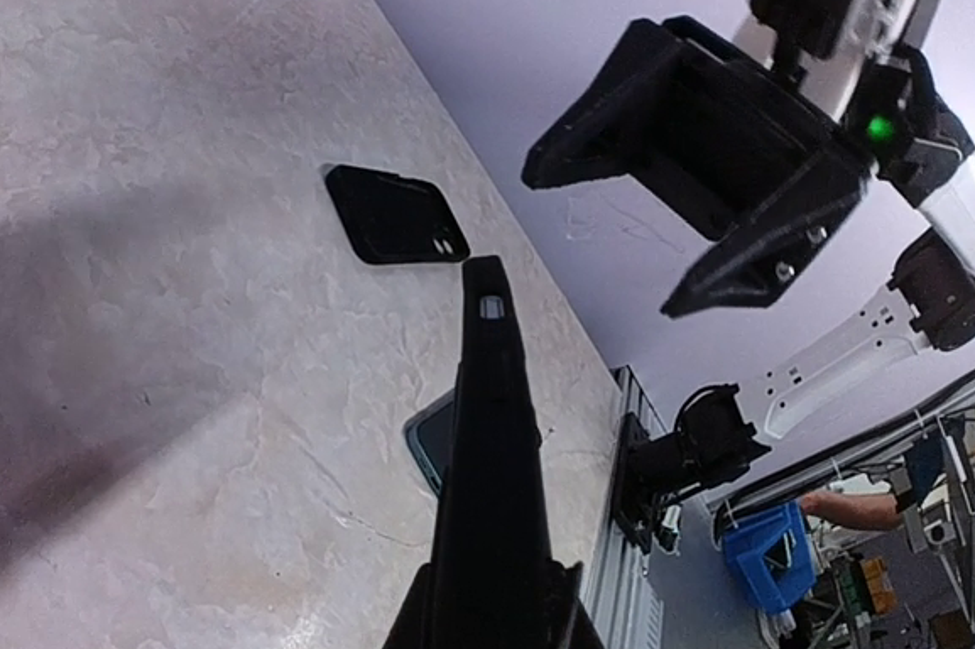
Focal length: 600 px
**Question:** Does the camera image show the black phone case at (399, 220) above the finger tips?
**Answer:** yes

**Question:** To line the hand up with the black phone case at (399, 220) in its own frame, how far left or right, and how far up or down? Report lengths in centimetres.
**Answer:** left by 6.2, down by 6.3

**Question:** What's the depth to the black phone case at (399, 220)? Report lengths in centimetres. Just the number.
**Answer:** 45.0

